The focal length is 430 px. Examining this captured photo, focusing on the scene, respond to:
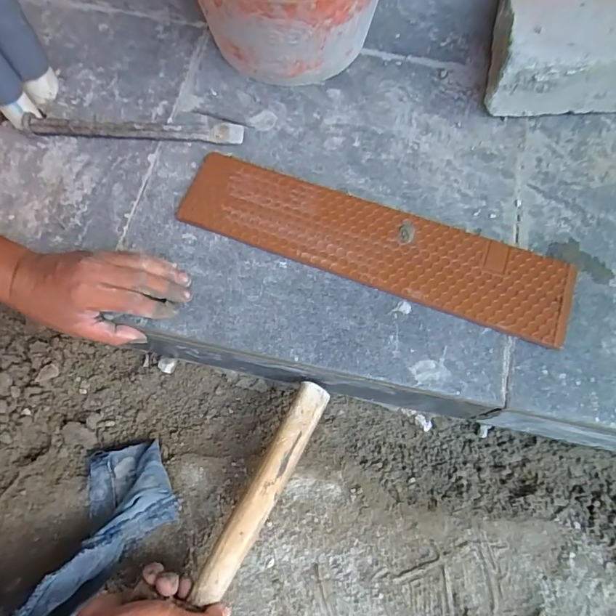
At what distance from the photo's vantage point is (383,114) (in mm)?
498

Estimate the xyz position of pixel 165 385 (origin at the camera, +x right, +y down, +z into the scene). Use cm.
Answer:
(-16.9, 9.2, 50.6)

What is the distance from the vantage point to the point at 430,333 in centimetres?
41.5

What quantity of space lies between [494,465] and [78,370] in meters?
0.494

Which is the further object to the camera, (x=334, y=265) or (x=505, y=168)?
(x=505, y=168)

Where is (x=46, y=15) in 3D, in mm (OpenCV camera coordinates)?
(-340, -380, 554)

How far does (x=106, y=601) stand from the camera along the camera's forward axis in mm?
349

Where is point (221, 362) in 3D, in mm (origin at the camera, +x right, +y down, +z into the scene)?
(-93, 59, 463)

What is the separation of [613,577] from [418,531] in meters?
0.196

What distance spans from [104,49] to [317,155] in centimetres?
30.8

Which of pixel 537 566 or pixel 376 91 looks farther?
pixel 376 91

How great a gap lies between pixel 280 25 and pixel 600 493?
60.0cm

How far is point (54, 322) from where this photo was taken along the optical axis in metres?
0.378

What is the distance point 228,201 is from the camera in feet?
1.471

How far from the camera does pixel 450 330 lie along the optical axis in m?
0.415

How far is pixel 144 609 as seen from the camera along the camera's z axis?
33.6 centimetres

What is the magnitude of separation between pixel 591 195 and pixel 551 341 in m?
0.186

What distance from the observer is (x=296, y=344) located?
0.411 metres

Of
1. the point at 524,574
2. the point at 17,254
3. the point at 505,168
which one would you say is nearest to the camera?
the point at 17,254

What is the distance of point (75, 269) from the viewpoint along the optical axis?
0.367 m

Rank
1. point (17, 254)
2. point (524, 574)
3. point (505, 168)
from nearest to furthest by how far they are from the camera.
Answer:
point (17, 254)
point (524, 574)
point (505, 168)

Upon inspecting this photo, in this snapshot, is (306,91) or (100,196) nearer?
(100,196)

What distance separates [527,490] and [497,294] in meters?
0.226
